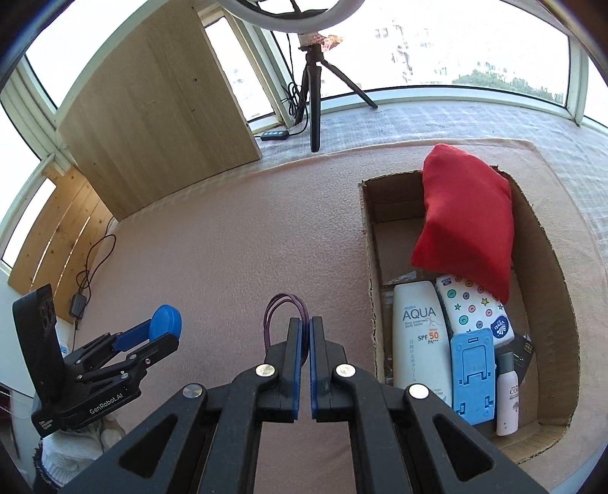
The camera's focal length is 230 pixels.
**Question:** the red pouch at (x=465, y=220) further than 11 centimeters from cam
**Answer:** yes

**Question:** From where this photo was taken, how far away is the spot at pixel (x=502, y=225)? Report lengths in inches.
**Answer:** 6 inches

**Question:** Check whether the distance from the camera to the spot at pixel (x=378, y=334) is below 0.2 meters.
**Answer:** yes

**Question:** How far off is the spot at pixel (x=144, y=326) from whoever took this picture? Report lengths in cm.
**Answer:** 20 centimeters

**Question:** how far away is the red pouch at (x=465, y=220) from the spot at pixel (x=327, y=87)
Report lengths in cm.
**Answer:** 46 centimeters

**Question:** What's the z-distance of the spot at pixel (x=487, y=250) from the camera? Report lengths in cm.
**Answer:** 14 centimeters

